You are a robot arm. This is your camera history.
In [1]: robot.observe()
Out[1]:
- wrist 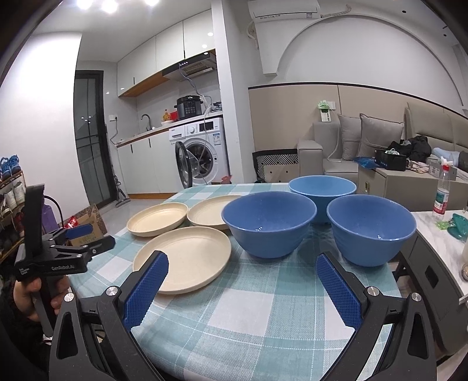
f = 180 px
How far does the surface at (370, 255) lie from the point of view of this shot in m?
approximately 0.20 m
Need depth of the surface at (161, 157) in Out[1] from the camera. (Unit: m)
approximately 1.96 m
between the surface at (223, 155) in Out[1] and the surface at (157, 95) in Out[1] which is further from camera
the surface at (157, 95) in Out[1]
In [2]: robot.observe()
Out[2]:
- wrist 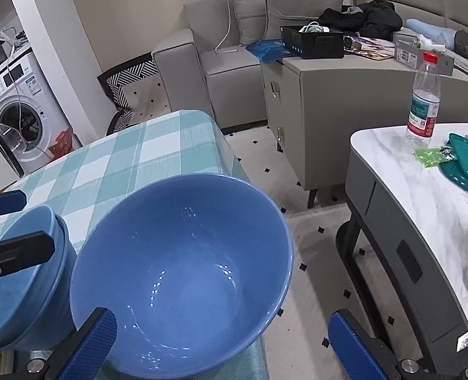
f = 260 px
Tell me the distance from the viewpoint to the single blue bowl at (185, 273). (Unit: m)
approximately 0.23 m
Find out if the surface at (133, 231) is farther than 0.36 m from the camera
no
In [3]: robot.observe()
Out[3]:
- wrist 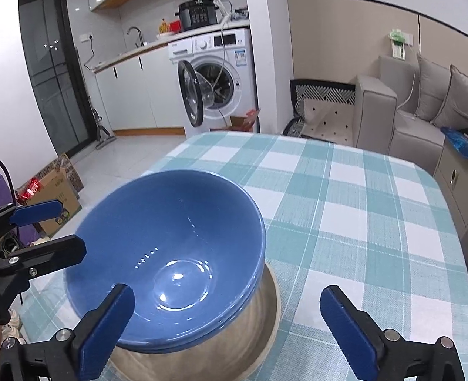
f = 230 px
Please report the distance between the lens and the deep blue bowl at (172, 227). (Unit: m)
approximately 0.23 m
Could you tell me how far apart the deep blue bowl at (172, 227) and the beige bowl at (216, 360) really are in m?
approximately 0.14 m
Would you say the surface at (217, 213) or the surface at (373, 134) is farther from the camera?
the surface at (373, 134)
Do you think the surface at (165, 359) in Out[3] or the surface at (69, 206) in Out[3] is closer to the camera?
the surface at (165, 359) in Out[3]
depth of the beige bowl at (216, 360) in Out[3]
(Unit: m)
approximately 0.17 m
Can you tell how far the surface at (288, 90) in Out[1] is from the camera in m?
approximately 1.69 m
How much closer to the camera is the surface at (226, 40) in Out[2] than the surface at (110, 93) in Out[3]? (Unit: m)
0.59 m
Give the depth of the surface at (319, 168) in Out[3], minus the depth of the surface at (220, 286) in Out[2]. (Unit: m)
0.24 m
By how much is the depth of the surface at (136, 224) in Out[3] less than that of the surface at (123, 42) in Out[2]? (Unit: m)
1.29 m
